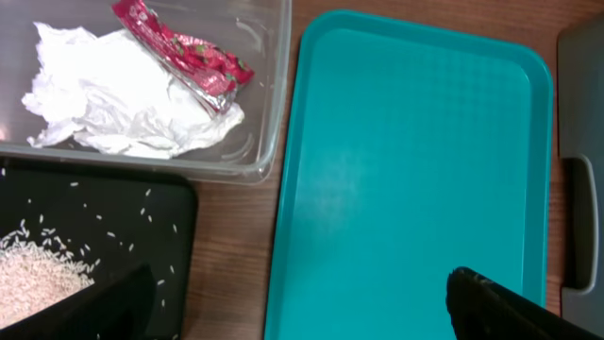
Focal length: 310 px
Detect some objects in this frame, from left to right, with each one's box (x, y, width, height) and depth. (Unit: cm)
1. clear plastic container: [0, 0, 291, 183]; 33.0 cm
2. white rice pile: [0, 241, 93, 88]; 27.7 cm
3. black tray: [0, 159, 197, 180]; 29.5 cm
4. white crumpled tissue: [22, 23, 222, 136]; 27.9 cm
5. red candy wrapper: [112, 0, 142, 114]; 28.5 cm
6. teal plastic tray: [265, 11, 288, 329]; 34.5 cm
7. gray plastic box: [558, 13, 46, 323]; 36.1 cm

